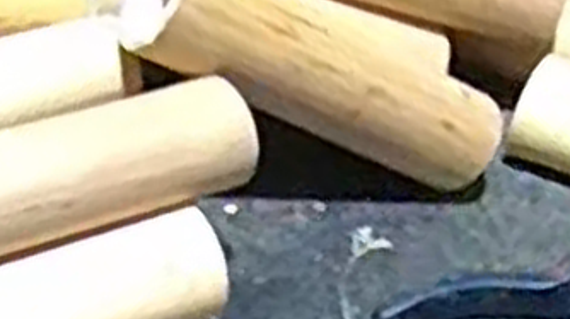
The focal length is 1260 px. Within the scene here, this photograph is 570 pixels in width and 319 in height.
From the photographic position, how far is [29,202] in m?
0.47

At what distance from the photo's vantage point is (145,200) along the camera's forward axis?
19.70 inches

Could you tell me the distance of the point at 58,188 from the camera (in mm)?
478

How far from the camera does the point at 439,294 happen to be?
540mm

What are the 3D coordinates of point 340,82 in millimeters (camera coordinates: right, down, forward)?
(24, -34, 554)

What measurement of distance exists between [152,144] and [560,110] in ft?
0.74

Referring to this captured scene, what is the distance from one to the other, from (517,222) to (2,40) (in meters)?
0.26

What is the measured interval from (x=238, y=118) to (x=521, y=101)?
6.81 inches

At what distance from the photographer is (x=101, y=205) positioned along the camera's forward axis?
0.49m

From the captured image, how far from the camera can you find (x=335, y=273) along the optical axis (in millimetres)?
568

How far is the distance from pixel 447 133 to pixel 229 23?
12.4 centimetres

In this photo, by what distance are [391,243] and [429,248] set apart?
0.02m

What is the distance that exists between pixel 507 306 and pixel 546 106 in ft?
0.40

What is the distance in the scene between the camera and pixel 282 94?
1.804 ft

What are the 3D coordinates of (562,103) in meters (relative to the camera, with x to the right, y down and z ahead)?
(0.134, -0.028, 0.627)

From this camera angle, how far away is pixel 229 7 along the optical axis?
0.52 meters

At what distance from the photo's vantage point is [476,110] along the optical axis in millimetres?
596

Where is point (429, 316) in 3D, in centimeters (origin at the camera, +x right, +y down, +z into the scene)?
(6.0, 6.6, 53.9)
